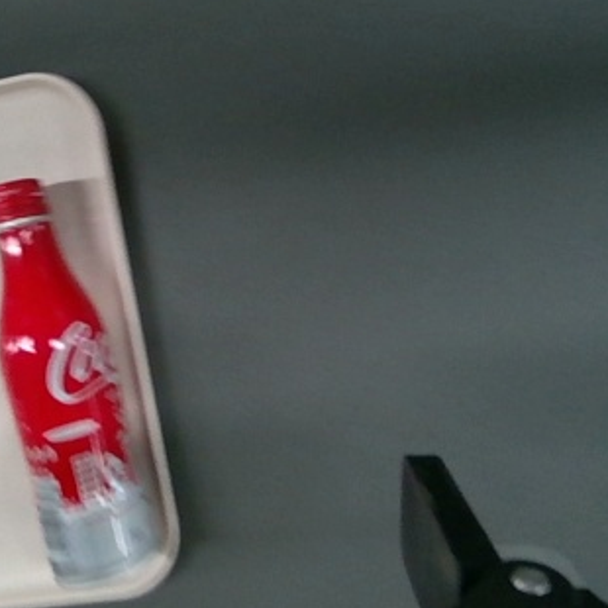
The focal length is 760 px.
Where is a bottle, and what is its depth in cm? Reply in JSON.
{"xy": [99, 522], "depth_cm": 36.1}
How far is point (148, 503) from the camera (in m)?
0.381
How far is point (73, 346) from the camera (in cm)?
36.3
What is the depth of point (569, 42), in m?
0.366
